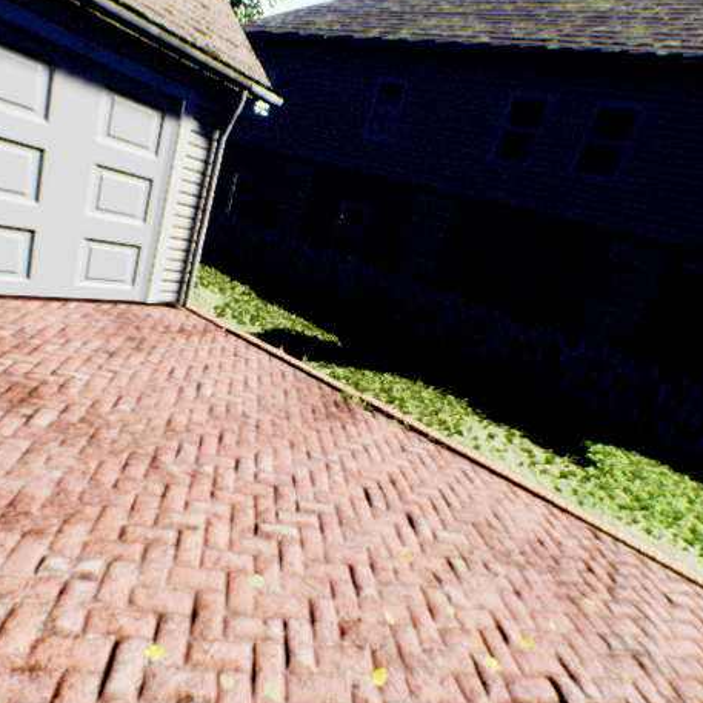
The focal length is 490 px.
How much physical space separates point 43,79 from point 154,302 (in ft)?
10.2

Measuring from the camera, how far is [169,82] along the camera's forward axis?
21.0 feet

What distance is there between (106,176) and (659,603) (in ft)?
24.5

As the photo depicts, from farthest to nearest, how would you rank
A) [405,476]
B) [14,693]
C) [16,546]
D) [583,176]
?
[583,176] → [405,476] → [16,546] → [14,693]

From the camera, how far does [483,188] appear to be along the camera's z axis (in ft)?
43.5

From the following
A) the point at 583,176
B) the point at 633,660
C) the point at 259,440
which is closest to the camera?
the point at 633,660

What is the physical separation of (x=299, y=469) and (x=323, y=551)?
1.04 meters

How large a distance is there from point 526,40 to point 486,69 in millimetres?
1023

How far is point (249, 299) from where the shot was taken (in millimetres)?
9583

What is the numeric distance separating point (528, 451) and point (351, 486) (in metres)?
3.35

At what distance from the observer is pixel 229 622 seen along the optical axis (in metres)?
2.52

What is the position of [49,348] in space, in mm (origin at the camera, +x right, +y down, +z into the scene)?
(-3164, -26, 4901)

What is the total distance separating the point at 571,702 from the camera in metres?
2.86

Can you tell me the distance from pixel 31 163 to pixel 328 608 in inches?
225

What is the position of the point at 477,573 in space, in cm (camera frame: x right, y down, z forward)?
(93, 169, 375)

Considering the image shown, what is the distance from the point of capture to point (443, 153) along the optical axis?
13780 mm

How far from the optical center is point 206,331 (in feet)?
23.7

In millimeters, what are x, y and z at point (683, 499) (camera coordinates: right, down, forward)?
(4286, 1946, 6711)

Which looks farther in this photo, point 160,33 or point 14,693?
point 160,33

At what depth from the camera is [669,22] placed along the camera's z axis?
12.3m

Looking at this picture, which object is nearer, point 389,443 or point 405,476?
point 405,476

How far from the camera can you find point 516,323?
997 centimetres

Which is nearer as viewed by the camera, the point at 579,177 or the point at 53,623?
the point at 53,623
